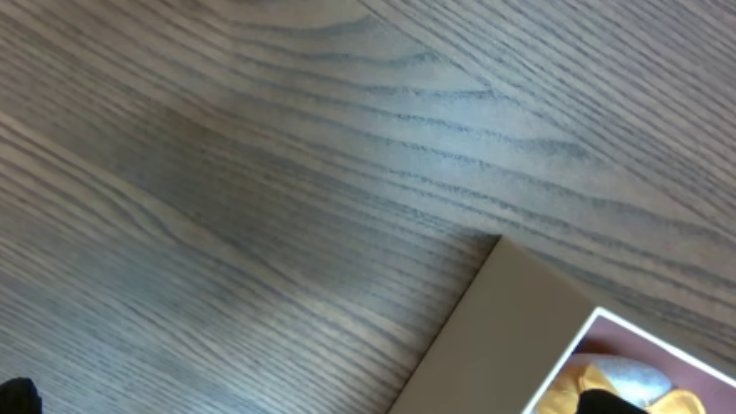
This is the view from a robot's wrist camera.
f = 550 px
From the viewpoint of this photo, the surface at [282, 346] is 26.8cm away.
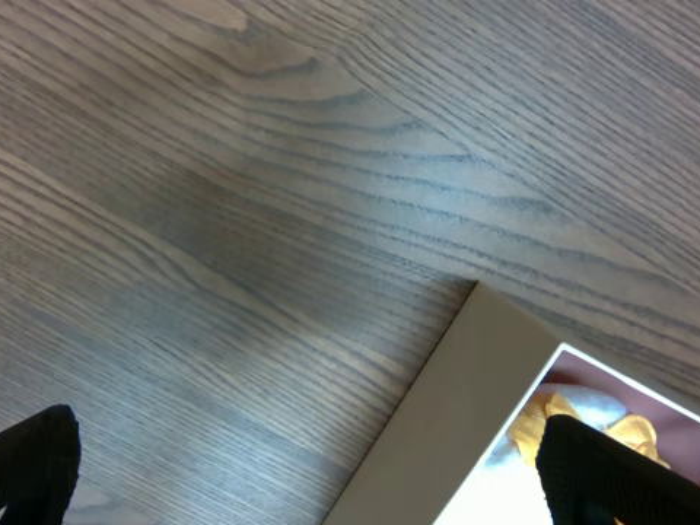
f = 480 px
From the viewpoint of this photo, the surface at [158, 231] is 24.7cm away.
